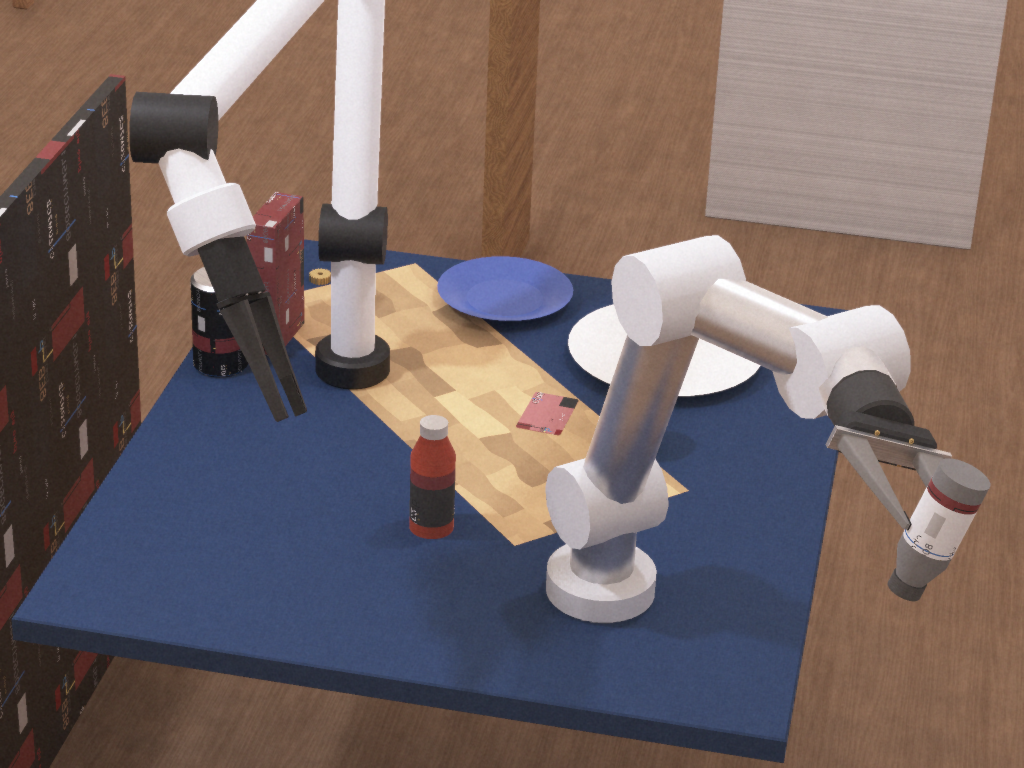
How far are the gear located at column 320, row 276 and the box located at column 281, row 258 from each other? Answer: 0.22 m.
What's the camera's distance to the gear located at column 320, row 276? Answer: 3.12 m.
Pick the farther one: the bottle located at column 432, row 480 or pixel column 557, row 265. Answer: Pixel column 557, row 265.
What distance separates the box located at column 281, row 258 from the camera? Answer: 2.90 m.
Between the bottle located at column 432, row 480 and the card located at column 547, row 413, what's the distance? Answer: 0.31 m.
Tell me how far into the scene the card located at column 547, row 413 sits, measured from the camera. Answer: 2.86 m.
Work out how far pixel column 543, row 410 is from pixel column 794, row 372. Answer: 0.67 m.
